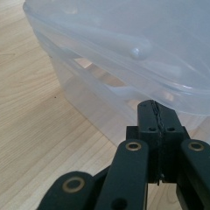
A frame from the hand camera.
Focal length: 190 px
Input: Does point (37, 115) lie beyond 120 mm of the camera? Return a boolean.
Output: true
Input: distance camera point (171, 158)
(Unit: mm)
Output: It's about 78 mm away.
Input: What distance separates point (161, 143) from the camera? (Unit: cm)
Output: Roughly 7.9 cm from the viewpoint.
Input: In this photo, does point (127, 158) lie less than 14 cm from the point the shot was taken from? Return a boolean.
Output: true
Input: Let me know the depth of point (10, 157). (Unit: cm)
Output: Estimated at 21.7 cm.
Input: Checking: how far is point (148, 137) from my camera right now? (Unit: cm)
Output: The depth is 7.9 cm.
